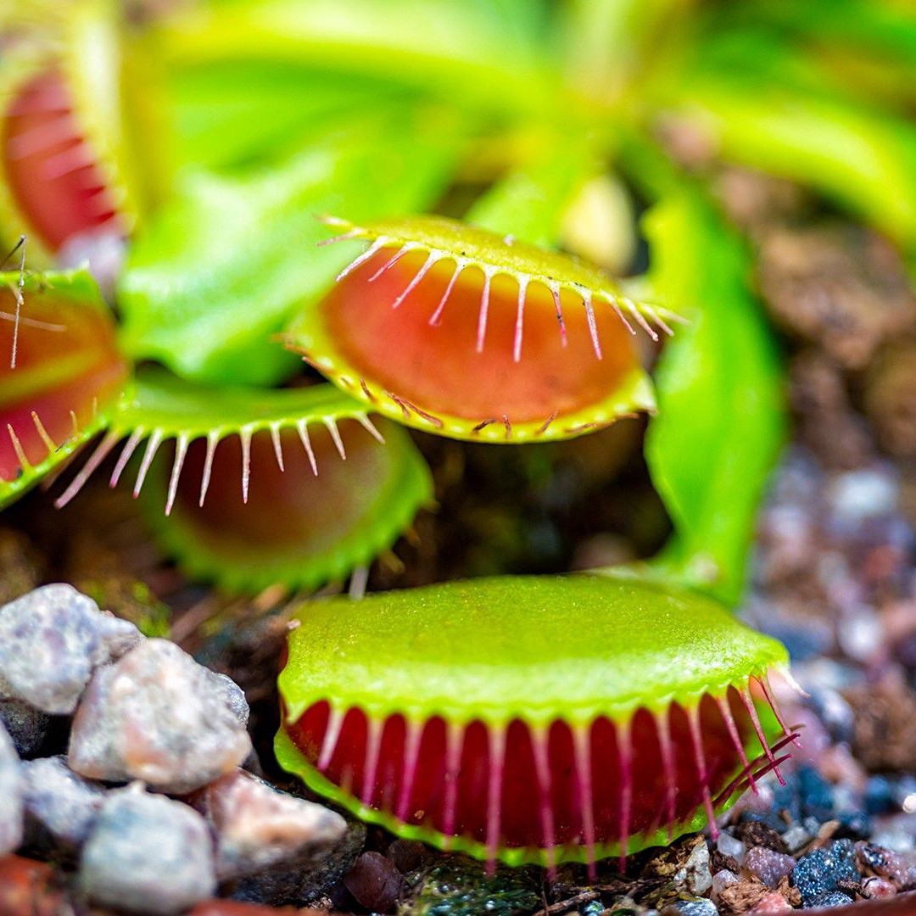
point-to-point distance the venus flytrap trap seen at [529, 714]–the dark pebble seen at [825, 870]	2.0 cm.
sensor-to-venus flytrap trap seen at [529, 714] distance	7.0 cm.
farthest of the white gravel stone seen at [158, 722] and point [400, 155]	Point [400, 155].
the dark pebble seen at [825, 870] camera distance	7.9 cm.
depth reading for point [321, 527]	9.1 cm.
